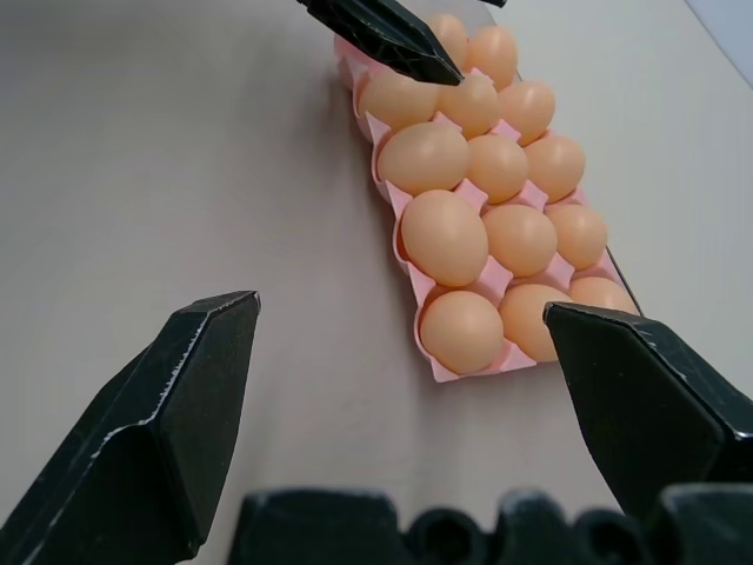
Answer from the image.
how wide is the tan egg located at column 425, row 158, more than 0.1 meters? Reply YES or NO.
=> NO
Distance of the tan egg located at column 425, row 158 from the lens?
=> It's about 0.233 meters away.
